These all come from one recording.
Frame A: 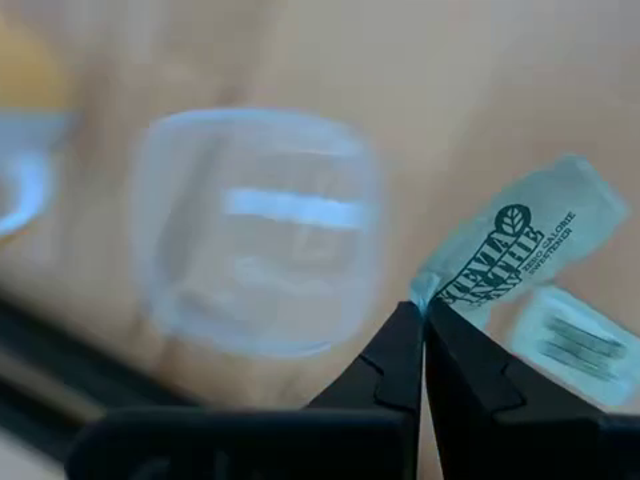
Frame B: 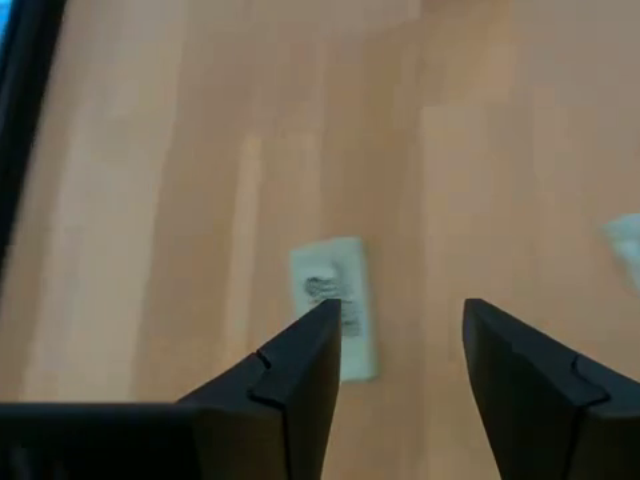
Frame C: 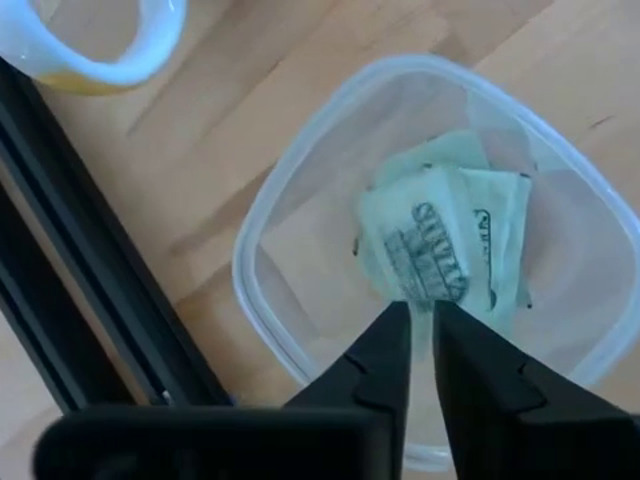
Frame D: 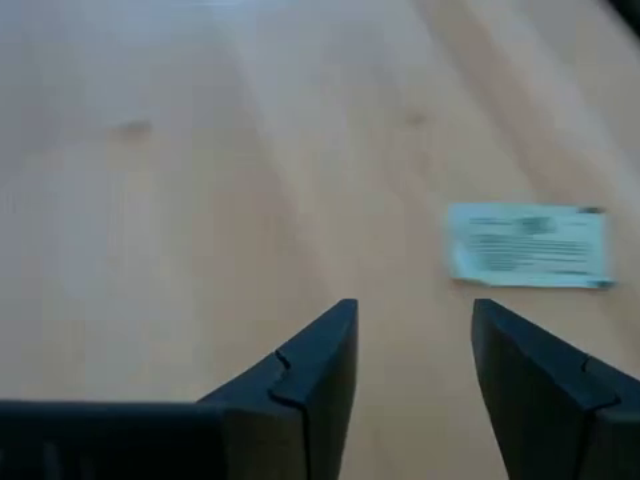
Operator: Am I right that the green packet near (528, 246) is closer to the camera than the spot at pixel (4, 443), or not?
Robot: No.
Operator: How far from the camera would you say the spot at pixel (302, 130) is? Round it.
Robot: The depth is 20 centimeters.
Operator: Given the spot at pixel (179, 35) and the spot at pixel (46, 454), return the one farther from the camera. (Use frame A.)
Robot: My answer is the spot at pixel (46, 454).
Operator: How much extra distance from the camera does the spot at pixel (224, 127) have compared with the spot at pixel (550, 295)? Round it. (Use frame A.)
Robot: Around 3 centimeters deeper.
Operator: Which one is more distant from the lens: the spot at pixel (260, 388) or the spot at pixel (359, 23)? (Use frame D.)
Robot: Looks like the spot at pixel (359, 23).
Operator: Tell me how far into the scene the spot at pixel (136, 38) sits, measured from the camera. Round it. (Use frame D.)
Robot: 23 centimeters, roughly.
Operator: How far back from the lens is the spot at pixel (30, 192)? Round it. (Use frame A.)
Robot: The camera is 19 centimeters from the spot at pixel (30, 192).
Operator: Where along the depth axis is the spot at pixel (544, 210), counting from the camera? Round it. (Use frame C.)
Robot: 13 centimeters or so.
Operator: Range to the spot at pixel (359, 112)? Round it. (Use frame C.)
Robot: It's about 15 centimeters away.
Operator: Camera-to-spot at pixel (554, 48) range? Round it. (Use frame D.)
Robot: Approximately 21 centimeters.
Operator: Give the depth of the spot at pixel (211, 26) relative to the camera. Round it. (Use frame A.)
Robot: Roughly 20 centimeters from the viewpoint.
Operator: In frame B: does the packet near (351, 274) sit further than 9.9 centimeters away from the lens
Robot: Yes.
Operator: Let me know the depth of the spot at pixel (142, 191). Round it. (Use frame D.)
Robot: About 19 centimeters from the camera.
